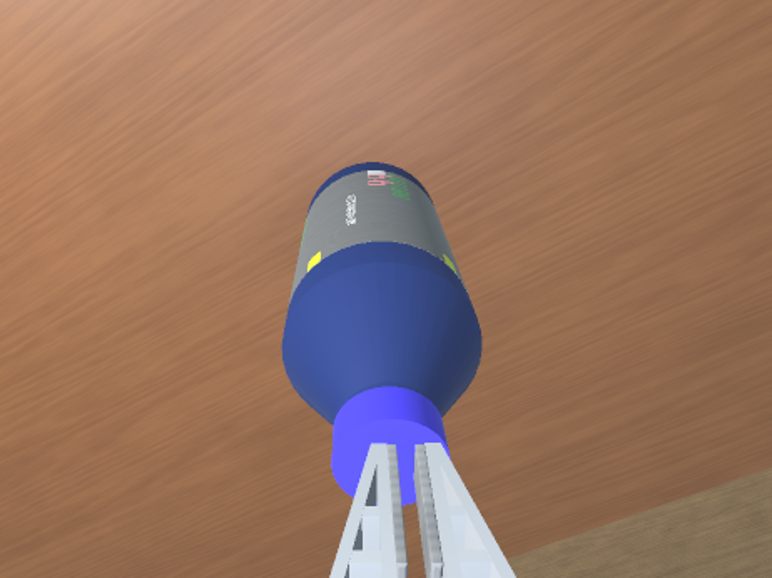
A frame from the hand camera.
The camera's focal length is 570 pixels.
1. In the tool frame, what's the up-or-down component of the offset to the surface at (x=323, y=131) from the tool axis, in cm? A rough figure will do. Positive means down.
-4
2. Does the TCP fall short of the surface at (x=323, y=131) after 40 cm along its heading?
no
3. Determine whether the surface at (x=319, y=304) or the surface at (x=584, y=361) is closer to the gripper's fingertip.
surface at (x=319, y=304)
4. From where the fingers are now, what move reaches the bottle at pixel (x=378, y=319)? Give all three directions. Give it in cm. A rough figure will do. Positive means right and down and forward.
[-1, -1, 4]
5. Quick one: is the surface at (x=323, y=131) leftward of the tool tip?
yes
